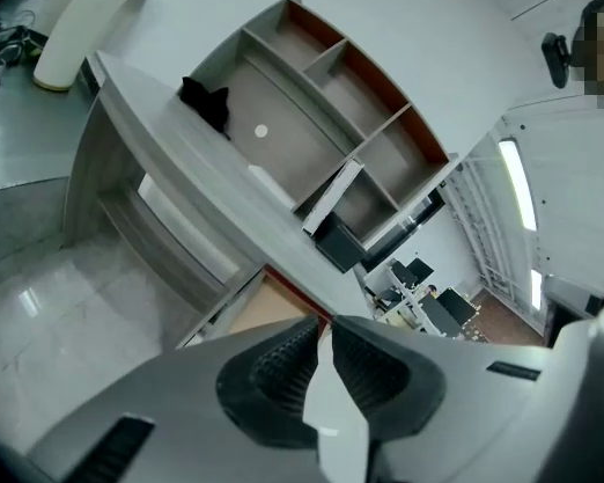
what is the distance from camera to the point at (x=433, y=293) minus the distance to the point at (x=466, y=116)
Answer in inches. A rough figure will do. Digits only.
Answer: 75
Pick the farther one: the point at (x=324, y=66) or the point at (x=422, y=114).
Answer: point at (x=422, y=114)
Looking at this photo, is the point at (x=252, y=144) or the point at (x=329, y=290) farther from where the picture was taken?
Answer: point at (x=252, y=144)
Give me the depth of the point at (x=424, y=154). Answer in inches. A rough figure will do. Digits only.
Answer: 22
